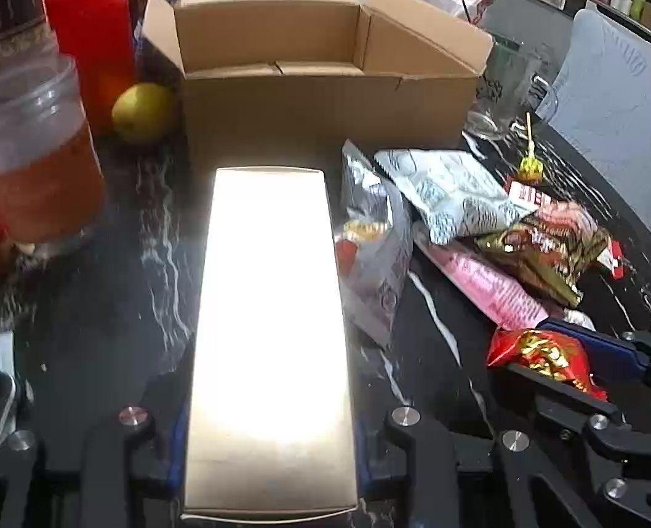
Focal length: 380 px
### Give me the depth of the spot at <332, 276>.
9.8 cm

### Give me the depth of the spot at <145, 415>.
7.3 cm

### Give me the depth of the spot at <396, 434>.
7.8 cm

